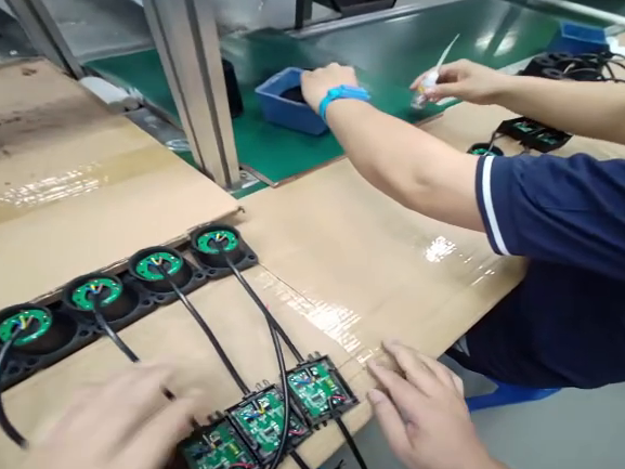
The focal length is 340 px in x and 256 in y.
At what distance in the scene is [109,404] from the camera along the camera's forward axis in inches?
7.28

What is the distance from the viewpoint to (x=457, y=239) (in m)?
0.473

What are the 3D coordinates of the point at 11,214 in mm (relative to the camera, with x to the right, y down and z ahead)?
(-329, -27, 384)

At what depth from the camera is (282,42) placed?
88.2 centimetres

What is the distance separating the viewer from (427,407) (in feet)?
0.855

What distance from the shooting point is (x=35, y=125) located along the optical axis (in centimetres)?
50.3

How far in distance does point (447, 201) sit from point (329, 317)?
198 mm

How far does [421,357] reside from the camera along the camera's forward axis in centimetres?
31.2

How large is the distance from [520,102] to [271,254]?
1.630 feet

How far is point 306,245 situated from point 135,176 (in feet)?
0.778

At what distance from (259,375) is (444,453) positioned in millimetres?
183

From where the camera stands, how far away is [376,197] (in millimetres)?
508

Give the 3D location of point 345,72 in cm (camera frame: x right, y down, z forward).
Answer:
(4.5, -28.0, 50.3)

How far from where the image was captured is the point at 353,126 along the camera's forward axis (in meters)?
0.407

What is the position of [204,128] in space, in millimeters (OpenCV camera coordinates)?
(-118, -150, 401)

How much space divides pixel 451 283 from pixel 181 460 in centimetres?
37.5

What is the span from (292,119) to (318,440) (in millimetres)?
578

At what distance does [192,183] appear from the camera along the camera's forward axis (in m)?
0.438

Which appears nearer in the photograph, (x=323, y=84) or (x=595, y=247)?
(x=595, y=247)
